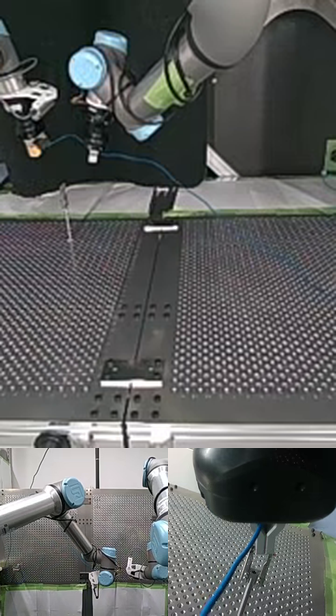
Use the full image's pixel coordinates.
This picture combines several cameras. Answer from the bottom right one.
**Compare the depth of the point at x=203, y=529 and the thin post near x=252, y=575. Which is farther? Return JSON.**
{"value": "point at x=203, y=529"}

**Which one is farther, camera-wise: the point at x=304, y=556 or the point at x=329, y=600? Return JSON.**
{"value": "point at x=304, y=556"}

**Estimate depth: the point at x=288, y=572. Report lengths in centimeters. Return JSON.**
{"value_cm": 50.3}

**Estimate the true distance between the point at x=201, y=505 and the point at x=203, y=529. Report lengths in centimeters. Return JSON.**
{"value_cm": 14.7}

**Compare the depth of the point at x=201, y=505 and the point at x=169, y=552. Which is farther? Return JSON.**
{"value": "point at x=201, y=505"}

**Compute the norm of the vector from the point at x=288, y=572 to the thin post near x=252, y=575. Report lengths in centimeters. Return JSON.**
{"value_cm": 23.6}

